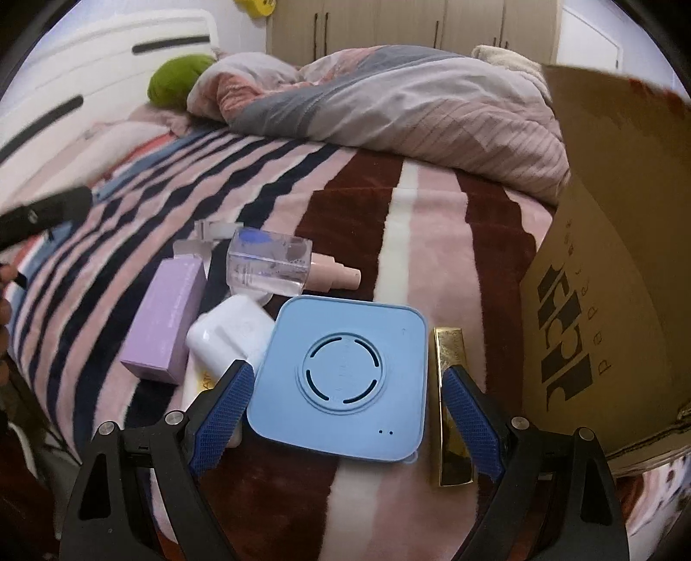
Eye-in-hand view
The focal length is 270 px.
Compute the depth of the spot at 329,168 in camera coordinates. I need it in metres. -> Roughly 0.32 metres
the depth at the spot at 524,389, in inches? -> Roughly 5 inches
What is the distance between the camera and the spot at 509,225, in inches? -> Roughly 9 inches
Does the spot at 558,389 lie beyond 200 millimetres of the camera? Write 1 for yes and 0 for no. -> 0
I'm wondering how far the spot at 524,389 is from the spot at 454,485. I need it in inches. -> Roughly 3 inches
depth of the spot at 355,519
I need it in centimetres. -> Roughly 9 centimetres
